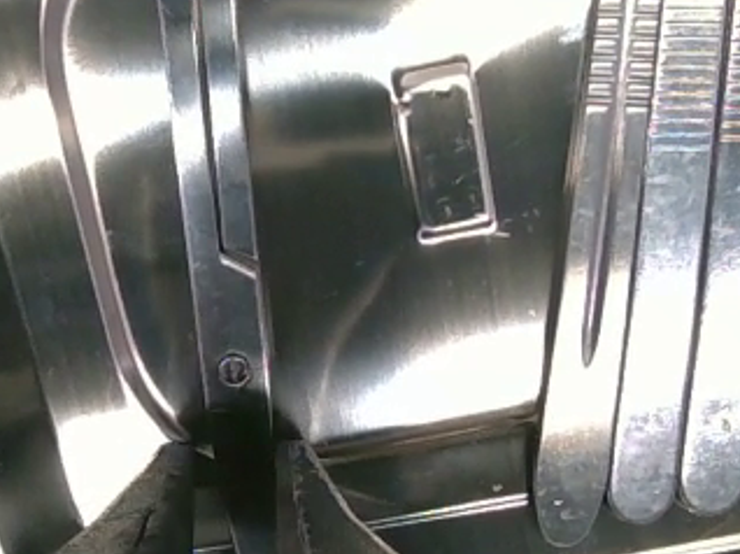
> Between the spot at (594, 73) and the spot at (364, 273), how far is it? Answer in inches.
approximately 1.8 in
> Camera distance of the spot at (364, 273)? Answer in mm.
approximately 144 mm
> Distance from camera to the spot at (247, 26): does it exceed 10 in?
no
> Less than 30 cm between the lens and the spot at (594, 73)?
yes
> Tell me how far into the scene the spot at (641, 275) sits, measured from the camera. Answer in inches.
approximately 5.8 in
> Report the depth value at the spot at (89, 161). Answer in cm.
approximately 13.7 cm
